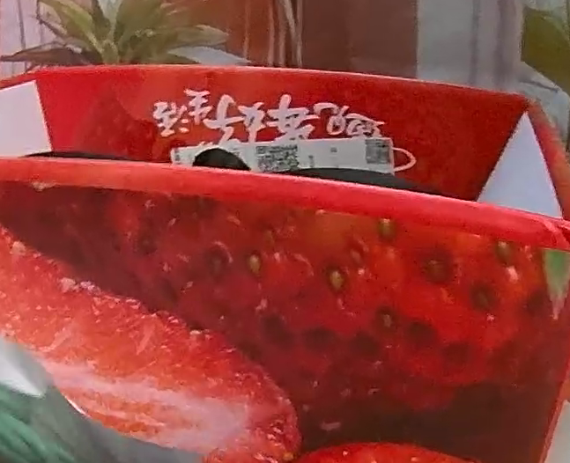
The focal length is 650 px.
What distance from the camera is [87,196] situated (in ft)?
0.497

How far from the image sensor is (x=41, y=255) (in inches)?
6.37

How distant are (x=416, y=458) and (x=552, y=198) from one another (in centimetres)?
8.1

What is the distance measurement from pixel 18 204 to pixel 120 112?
0.249 m

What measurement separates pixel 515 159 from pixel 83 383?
20.3cm

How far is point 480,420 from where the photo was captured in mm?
138

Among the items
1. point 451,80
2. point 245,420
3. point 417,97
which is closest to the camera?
point 245,420

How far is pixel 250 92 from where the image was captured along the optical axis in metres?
0.369

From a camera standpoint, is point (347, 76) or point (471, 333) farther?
point (347, 76)

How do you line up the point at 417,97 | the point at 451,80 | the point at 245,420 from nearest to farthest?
the point at 245,420 < the point at 417,97 < the point at 451,80

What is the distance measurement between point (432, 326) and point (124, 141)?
1.003ft

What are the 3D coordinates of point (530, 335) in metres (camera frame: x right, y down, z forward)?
(0.051, 0.019, 0.128)

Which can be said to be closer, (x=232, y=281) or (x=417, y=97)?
(x=232, y=281)

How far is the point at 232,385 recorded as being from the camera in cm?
15.6

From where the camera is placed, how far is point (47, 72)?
40.4 centimetres

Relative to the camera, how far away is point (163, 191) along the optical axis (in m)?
0.145

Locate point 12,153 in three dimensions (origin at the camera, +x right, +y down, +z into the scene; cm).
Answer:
(-16.5, -5.3, 38.3)

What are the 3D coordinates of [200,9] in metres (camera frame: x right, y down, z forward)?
(-0.079, -0.231, 0.647)

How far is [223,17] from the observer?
2.104 feet

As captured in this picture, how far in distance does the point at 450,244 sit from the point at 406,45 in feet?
1.619

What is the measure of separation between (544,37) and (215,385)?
0.493 metres

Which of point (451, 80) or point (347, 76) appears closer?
point (347, 76)

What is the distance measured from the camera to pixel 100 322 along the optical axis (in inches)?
6.39
